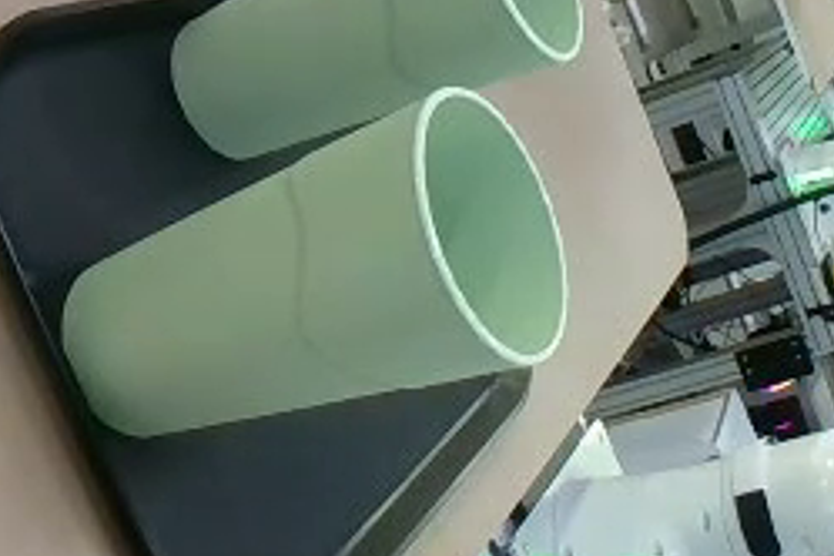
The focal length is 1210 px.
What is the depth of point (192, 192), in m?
0.462
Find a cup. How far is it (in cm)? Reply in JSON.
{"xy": [400, 262], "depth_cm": 32.0}
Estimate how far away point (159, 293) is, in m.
0.362
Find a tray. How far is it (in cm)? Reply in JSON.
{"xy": [266, 527], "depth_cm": 44.2}
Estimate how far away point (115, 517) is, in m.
0.383
